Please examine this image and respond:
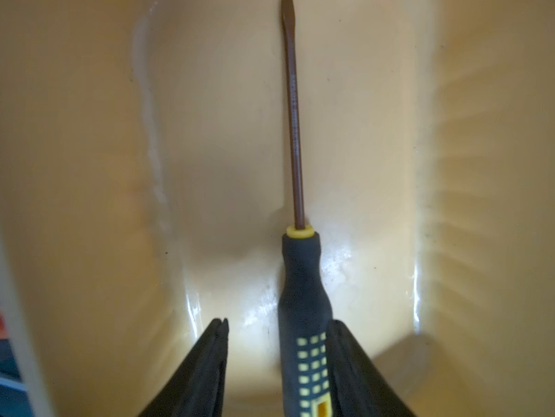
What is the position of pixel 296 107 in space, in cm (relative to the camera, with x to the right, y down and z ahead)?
(0.9, -4.4, 10.8)

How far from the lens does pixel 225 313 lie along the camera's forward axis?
0.420 feet

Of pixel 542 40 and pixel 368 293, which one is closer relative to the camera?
pixel 542 40

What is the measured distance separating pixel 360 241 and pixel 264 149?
0.221ft

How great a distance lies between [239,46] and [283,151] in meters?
0.047

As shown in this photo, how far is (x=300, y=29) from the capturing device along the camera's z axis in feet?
0.335

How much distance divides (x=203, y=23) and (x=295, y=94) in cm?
4.9

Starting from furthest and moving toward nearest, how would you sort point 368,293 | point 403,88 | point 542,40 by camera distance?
point 368,293, point 403,88, point 542,40

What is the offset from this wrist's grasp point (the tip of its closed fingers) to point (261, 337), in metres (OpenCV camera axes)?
(-0.009, 0.019, 0.036)

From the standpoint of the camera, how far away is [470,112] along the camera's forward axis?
10.1 centimetres

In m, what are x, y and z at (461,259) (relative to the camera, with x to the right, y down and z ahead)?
(0.091, 0.024, 0.115)

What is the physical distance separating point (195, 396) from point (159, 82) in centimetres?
11.3

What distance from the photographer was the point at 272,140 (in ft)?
0.366

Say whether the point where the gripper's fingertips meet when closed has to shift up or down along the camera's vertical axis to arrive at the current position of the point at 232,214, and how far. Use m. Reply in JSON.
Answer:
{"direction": "up", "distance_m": 0.045}

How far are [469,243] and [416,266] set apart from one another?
0.028m

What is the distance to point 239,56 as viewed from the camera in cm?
10.3

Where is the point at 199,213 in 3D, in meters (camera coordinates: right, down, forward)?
(-0.039, 0.002, 0.117)

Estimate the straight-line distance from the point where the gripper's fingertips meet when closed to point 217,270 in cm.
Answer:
4.5

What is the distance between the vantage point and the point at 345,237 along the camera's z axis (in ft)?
0.405

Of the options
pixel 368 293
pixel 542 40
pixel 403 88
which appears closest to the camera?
pixel 542 40

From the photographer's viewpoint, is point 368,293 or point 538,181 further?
point 368,293

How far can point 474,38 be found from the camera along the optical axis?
0.095 m

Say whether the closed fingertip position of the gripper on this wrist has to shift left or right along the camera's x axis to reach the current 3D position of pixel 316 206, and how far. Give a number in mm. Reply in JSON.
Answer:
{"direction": "right", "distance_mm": 20}

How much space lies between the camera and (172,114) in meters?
0.107

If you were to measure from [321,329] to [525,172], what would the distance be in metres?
0.106

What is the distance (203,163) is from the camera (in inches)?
4.42
